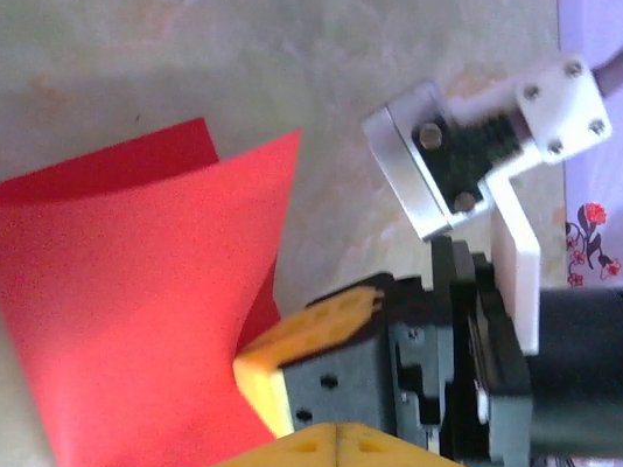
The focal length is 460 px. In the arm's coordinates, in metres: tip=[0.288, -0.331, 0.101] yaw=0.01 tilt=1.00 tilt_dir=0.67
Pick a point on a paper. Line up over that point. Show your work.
Paper: at (123, 333)
Where the gripper would land: (133, 367)
Offset right in the image ≈ -0.004 m
Offset up in the image ≈ 0.011 m
Image right, in the arm's axes = (cos(yaw), sin(yaw)) = (cos(0.01), sin(0.01)) = (1.000, 0.010)
Image up, in the arm's axes = (-sin(yaw), cos(yaw)) = (-0.010, 1.000)
Move = offset right × image right + offset up × image up = -0.004 × (1.000, 0.010) + 0.011 × (-0.010, 1.000) = (-0.004, 0.011) m
New position = tip + move = (0.288, -0.331) + (-0.004, 0.011) = (0.284, -0.320) m
Distance to move = √((-0.004)² + 0.011²) = 0.012 m
Already lined up (within 0.02 m)? 0.012 < 0.02, so yes
